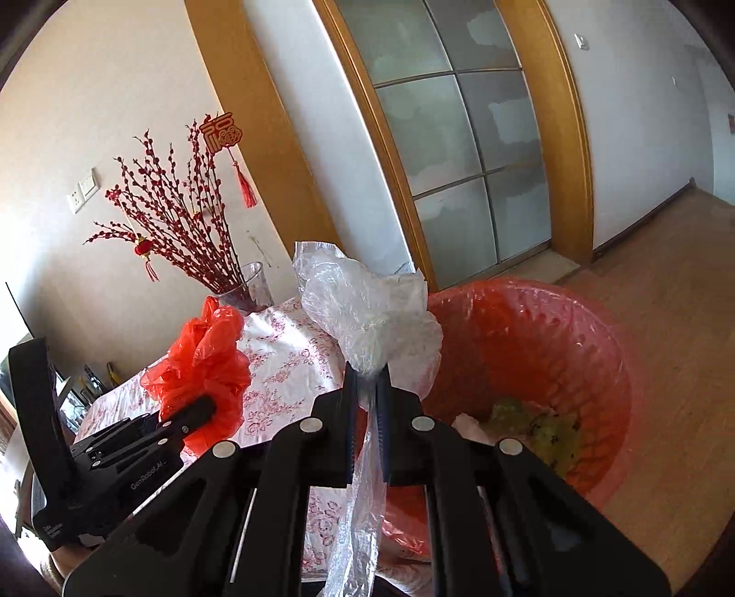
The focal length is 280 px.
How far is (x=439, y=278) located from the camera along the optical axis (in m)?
1.394

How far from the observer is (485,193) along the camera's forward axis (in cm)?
122.0

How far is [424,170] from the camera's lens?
1.114 meters

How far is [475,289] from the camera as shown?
31.4cm

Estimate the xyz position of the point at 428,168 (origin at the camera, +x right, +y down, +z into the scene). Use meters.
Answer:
(0.266, -0.560, 1.116)

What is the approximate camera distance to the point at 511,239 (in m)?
1.374

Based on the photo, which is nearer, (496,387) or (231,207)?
(496,387)

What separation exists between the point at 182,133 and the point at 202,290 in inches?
20.36

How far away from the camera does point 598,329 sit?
20.7 cm

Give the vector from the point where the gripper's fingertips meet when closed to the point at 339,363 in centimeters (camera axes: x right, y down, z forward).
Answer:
(-3.3, 3.9, 19.1)

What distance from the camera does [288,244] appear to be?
0.822 metres

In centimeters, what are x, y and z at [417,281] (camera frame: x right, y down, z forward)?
(2.5, -0.8, 13.9)

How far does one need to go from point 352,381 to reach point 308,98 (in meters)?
0.820

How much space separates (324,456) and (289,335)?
13.09 inches

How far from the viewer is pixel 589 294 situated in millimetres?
1073

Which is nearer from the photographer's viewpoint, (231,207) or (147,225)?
(147,225)

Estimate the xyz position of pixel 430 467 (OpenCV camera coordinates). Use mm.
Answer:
(16, 43, 62)

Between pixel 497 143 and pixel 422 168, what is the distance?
1.400ft

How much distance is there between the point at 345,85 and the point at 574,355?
835 mm

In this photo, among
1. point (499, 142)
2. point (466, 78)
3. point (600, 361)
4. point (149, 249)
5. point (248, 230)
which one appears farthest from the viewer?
point (499, 142)

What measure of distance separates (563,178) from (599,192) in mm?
225

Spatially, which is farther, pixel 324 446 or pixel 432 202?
pixel 432 202

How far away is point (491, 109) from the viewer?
1016 mm

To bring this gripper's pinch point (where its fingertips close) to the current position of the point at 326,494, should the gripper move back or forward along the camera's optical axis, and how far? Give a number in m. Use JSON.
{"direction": "forward", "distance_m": 0.060}

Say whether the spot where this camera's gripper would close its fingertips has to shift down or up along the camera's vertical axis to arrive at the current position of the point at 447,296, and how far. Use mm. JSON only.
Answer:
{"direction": "up", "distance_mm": 38}

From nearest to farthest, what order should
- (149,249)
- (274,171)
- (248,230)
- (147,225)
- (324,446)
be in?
(324,446), (149,249), (147,225), (274,171), (248,230)

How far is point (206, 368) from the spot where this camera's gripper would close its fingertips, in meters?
0.150
